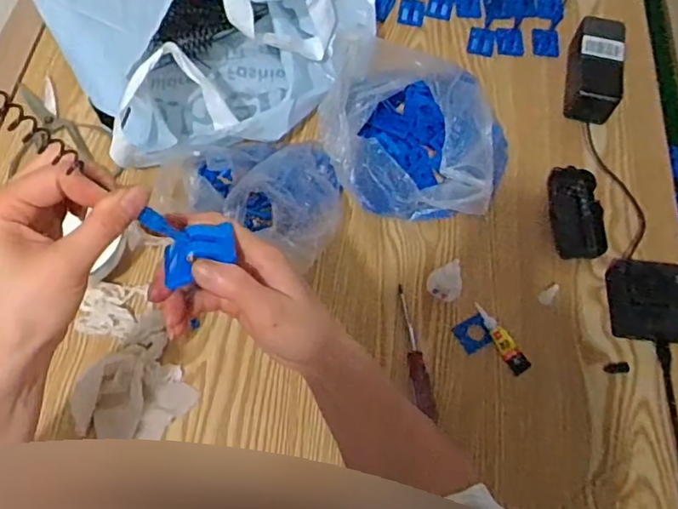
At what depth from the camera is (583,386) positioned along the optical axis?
0.59 m

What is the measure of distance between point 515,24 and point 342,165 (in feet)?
1.09

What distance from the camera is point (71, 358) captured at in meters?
0.58

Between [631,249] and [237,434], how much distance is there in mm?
457

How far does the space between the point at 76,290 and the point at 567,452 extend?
482mm

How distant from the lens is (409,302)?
612mm

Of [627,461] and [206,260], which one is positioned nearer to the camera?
[206,260]

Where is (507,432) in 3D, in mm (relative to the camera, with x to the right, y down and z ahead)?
(169, 178, 578)

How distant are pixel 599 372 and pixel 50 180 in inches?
21.47

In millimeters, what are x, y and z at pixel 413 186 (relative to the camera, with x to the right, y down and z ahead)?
(78, -71, 608)

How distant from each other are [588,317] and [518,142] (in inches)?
8.68

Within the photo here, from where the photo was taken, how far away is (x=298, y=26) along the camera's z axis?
705 mm

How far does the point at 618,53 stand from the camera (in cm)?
68.6

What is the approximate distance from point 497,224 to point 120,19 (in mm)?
468

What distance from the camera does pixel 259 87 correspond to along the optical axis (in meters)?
0.71

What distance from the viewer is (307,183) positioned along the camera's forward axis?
578mm

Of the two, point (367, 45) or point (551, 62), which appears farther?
point (551, 62)

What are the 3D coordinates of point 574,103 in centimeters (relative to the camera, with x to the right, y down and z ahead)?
(28.2, -18.1, 69.1)

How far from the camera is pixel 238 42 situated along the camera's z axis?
2.465 feet

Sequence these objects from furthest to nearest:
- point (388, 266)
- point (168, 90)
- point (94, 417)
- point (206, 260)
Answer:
point (168, 90)
point (388, 266)
point (94, 417)
point (206, 260)

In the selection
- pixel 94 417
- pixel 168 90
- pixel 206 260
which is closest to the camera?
pixel 206 260

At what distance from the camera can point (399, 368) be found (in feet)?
1.91
